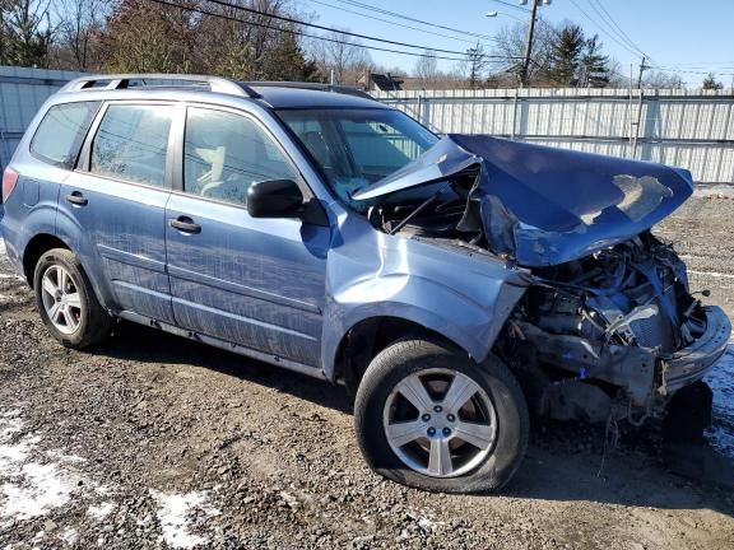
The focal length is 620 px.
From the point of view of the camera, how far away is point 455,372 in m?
2.93

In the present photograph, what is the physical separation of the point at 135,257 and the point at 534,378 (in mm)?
2607

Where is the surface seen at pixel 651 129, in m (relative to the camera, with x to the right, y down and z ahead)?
(6.87, -3.52, 14.95)

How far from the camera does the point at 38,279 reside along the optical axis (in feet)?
15.6

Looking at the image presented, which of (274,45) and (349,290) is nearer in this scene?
(349,290)

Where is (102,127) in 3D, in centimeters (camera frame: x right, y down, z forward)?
(-186, -104, 436)

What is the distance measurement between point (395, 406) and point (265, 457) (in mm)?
821

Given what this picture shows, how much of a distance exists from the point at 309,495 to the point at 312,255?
4.00 ft

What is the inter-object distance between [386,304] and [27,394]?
2.64 meters

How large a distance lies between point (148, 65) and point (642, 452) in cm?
1655

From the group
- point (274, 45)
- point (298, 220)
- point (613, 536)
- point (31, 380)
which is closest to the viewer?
point (613, 536)

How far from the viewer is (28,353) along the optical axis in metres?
4.72

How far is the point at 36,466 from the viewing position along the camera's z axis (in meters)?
3.21

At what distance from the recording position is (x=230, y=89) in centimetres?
384

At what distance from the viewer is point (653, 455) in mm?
3427

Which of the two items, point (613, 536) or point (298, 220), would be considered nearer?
point (613, 536)

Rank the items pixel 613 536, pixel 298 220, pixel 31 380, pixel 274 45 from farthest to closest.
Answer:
pixel 274 45 > pixel 31 380 > pixel 298 220 > pixel 613 536

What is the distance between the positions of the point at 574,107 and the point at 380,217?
13.9 metres

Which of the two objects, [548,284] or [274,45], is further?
[274,45]

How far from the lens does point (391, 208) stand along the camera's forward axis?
334cm

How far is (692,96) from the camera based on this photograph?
47.1 ft

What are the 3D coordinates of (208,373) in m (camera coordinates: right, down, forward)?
(-1.14, 0.71, 4.42)

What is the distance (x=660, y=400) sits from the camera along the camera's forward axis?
9.44 ft
